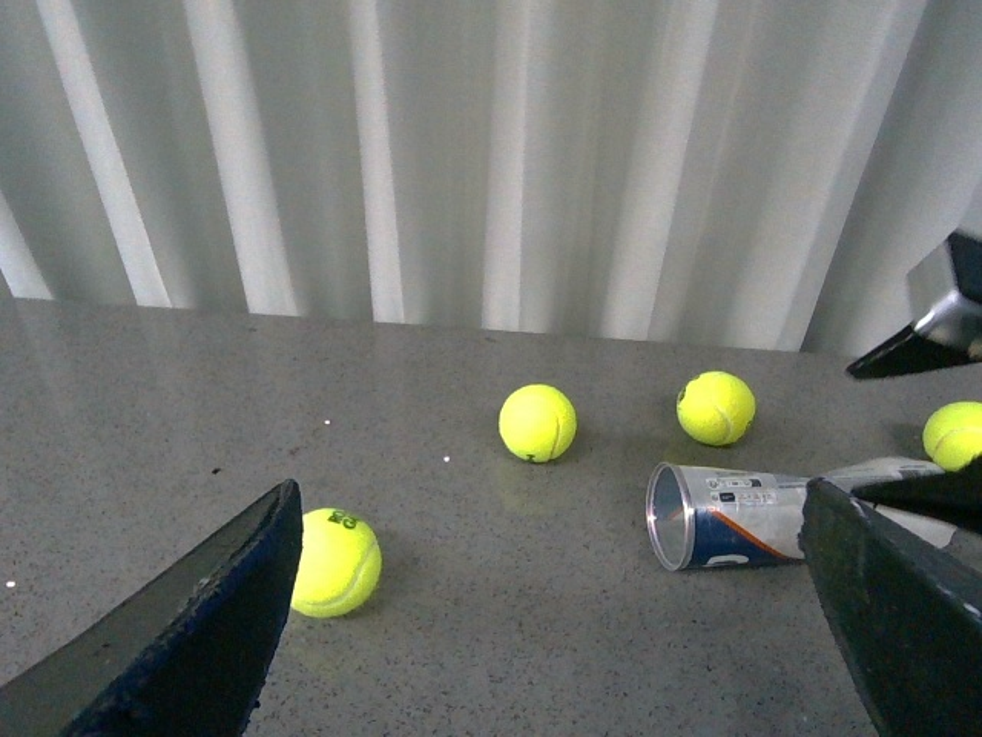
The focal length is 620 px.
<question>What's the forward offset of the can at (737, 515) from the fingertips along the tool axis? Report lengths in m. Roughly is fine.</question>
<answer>That'd be 0.22 m.</answer>
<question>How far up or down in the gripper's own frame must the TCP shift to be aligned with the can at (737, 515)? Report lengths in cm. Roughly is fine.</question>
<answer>You'd move 21 cm down.</answer>
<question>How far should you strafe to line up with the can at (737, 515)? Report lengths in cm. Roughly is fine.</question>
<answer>15 cm right, approximately.</answer>
